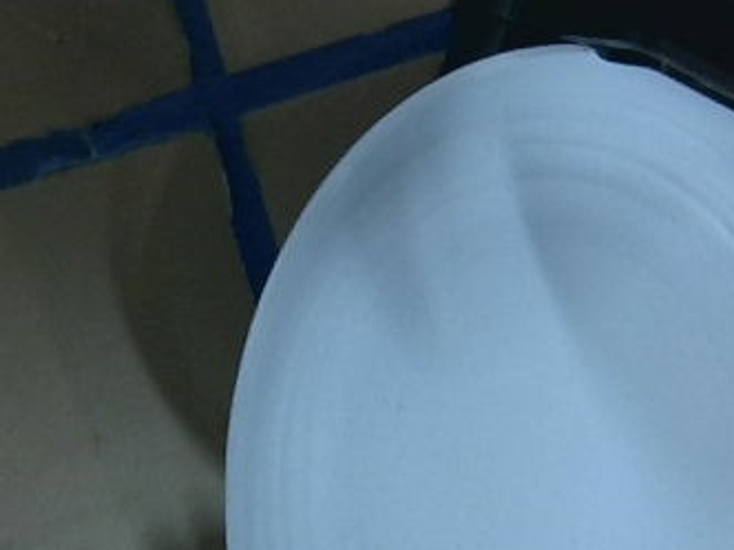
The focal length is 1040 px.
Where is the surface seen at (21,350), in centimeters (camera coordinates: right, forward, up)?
(-8.4, 24.8, -1.8)

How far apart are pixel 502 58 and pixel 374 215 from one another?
1.83 inches

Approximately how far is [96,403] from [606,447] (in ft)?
0.450

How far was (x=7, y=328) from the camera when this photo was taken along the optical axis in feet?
0.806

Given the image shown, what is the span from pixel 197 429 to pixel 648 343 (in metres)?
0.124

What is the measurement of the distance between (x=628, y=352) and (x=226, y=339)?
0.108m

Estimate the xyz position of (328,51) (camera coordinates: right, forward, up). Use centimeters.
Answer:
(-1.0, 25.7, 5.5)

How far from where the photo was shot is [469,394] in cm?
26.7

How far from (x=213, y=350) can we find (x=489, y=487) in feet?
0.265

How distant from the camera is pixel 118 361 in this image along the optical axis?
0.842ft

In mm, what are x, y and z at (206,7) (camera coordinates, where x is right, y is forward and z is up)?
(-38, 245, 63)

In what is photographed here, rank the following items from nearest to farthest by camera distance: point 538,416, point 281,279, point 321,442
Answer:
point 281,279, point 321,442, point 538,416

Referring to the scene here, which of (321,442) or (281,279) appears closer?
(281,279)

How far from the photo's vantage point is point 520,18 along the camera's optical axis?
0.259m

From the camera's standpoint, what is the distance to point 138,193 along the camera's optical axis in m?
0.249

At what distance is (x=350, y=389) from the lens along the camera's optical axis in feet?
0.837

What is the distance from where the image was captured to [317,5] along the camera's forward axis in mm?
254

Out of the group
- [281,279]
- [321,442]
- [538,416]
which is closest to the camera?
[281,279]

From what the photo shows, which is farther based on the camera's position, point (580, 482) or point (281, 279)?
point (580, 482)

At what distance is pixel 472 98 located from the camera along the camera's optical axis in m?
0.240

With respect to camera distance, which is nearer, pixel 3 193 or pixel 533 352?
pixel 3 193

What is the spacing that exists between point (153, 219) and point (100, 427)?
0.179 feet

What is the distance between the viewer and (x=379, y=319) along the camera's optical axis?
255 millimetres
